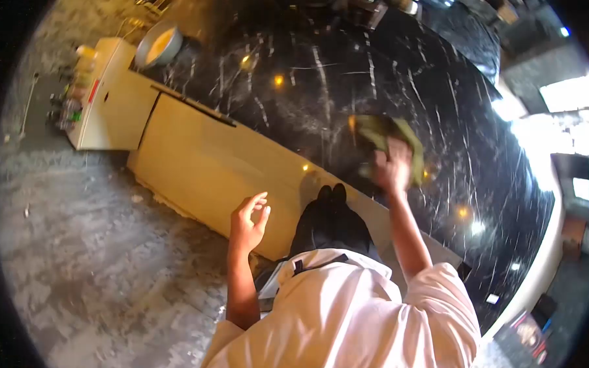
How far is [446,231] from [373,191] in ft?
1.155

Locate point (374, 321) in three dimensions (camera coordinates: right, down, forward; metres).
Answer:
(0.108, 0.186, 0.209)

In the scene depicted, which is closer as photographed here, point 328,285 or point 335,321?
point 335,321

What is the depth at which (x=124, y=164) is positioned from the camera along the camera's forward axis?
1.729 metres

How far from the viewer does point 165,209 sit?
159.2 centimetres

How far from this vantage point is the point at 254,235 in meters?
0.427

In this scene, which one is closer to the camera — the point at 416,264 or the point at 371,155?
the point at 416,264

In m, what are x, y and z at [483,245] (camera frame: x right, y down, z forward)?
(0.826, 0.265, 0.549)

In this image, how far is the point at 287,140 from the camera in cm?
61.8

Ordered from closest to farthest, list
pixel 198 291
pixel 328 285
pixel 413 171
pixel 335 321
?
pixel 335 321 < pixel 328 285 < pixel 413 171 < pixel 198 291

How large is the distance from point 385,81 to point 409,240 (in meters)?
0.499

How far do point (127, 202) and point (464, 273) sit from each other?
91.82 inches

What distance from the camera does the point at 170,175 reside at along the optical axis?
70.48 inches

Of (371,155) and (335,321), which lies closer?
(335,321)

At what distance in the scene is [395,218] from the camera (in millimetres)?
486

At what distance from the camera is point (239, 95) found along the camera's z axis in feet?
2.060

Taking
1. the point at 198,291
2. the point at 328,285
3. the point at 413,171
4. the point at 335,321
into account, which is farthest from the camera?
the point at 198,291

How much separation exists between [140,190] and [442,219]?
8.001ft

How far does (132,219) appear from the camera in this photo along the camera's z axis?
3.703ft

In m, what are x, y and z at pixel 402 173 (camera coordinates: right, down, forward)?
(0.324, -0.032, 0.541)

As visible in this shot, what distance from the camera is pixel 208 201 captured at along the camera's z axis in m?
1.788

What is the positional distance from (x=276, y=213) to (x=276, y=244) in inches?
10.24

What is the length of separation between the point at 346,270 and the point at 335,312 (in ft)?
0.604
